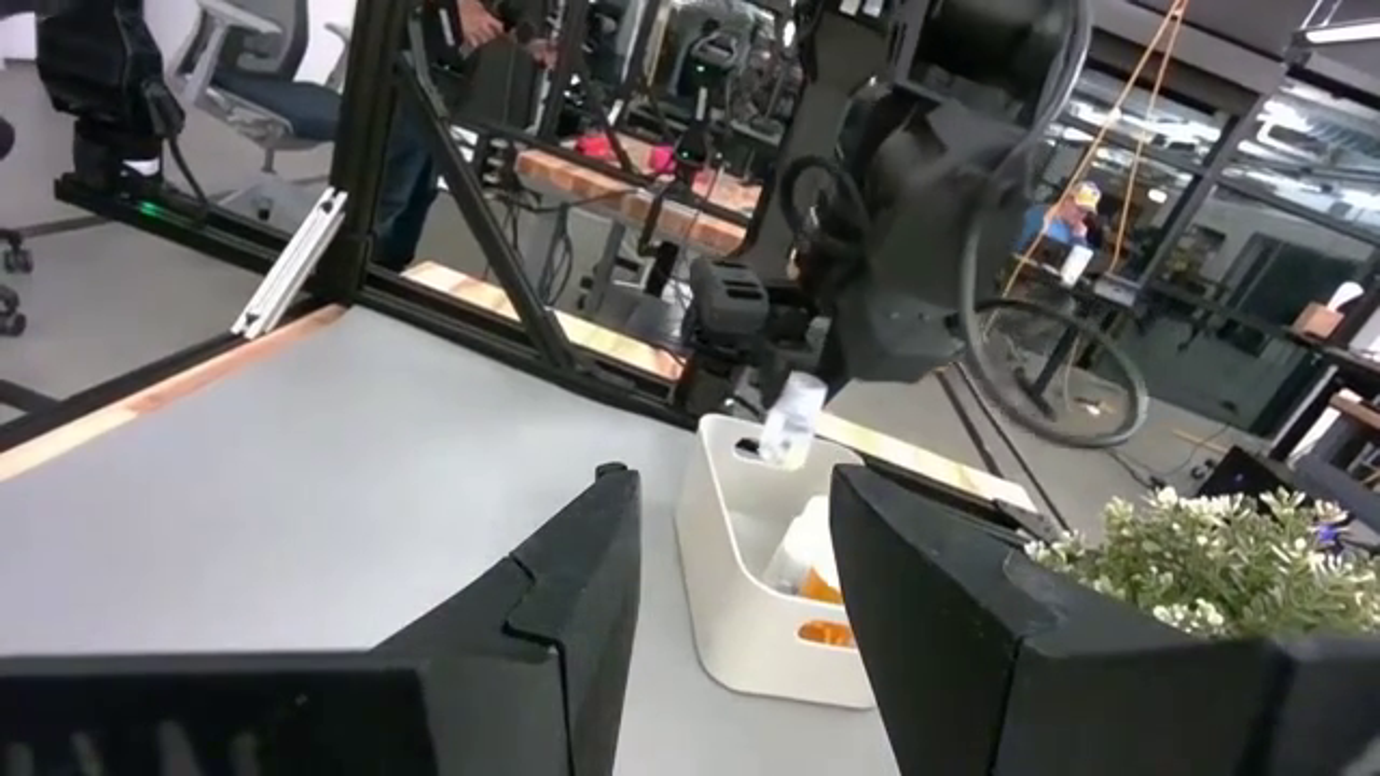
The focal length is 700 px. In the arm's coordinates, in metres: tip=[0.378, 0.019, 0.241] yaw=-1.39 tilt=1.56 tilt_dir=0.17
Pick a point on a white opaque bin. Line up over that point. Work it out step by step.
White opaque bin: at (744, 496)
Where the gripper would land: below the image
Gap right in the image ≈ 0.113 m
Gap up in the image ≈ 0.383 m
Image right, in the arm's axes = (cos(yaw), sin(yaw)) = (cos(-1.39), sin(-1.39)) = (0.180, -0.984)
Image up, in the arm's axes = (-sin(yaw), cos(yaw)) = (0.984, 0.180)
Move = gap right × image right + gap up × image up = 0.113 × (0.180, -0.984) + 0.383 × (0.984, 0.180) = (0.397, -0.042) m
Target = tip + move = (0.378, 0.019) + (0.397, -0.042) = (0.775, -0.023) m
Length of the move = √(0.397² + (-0.042)²) = 0.399 m
Lined up already (within 0.02 m)? 0.399 ≥ 0.02, so no
